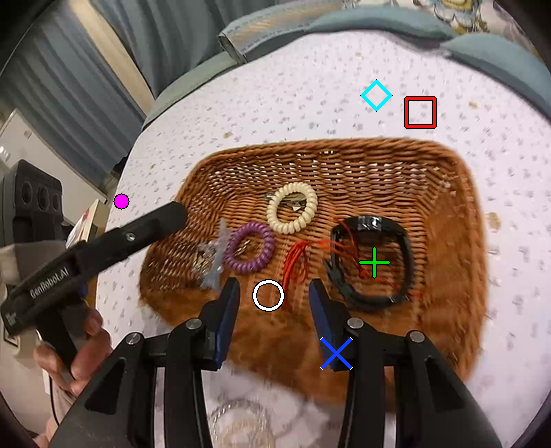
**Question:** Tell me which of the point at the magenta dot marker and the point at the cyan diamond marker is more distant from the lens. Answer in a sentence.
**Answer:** The point at the magenta dot marker is more distant.

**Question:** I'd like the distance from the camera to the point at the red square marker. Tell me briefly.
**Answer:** 23.2 cm or so.

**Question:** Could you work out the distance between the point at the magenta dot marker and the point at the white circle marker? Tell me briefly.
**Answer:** About 48.5 cm.

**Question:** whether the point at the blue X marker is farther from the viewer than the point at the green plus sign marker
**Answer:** no

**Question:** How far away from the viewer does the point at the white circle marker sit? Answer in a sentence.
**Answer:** That's 17.7 cm.

